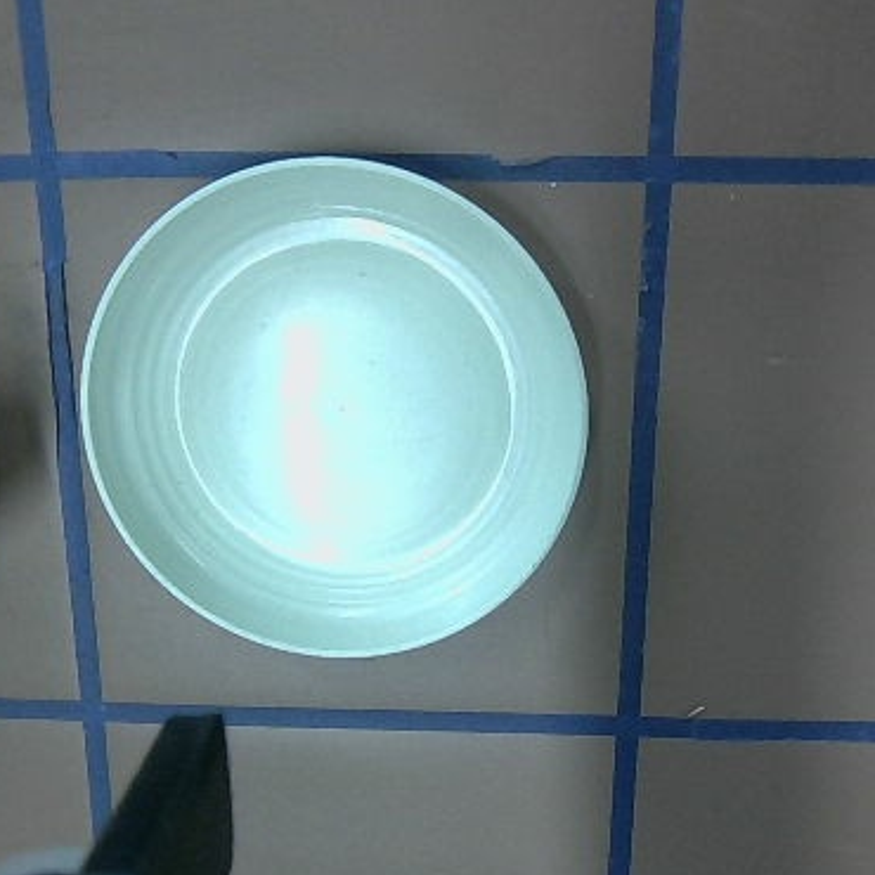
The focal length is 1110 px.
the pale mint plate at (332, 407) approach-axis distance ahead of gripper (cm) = 29
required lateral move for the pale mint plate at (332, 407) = left
